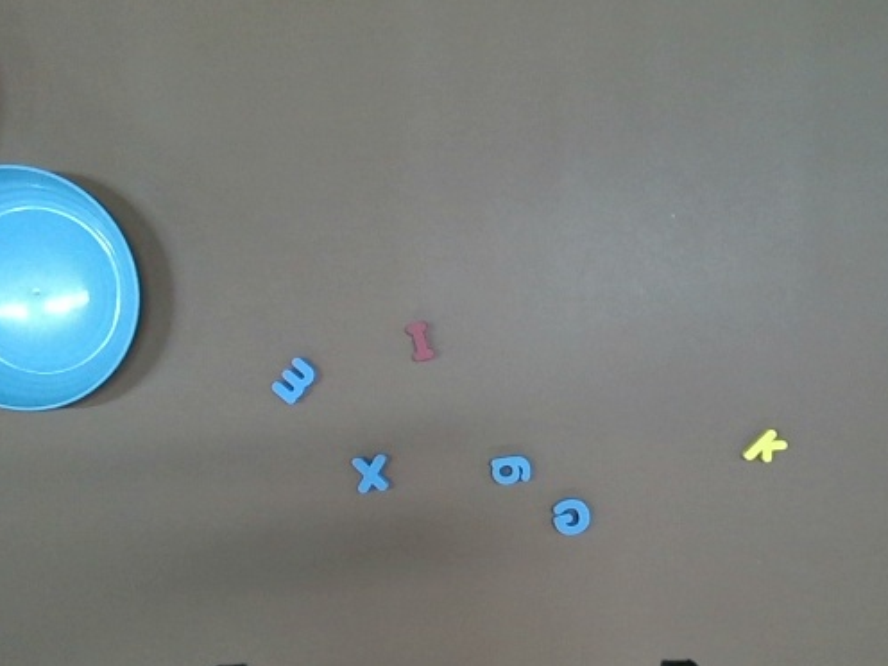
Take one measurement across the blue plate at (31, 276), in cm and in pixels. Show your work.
Physical size ≈ 19.6 cm
Edge pixels: (33, 169), (33, 409)
Apparent size = 409 - 169 = 240 px
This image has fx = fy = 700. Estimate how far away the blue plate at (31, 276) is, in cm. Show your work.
Depth = focal length * physical size / apparent size = 700 * 19.6 / 240 = 57.2 cm
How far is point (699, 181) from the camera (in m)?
0.566
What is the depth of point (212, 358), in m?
0.591
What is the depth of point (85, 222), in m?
0.569
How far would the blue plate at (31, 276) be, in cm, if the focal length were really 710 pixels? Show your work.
Depth = focal length * physical size / apparent size = 710 * 19.6 / 240 = 58.0 cm
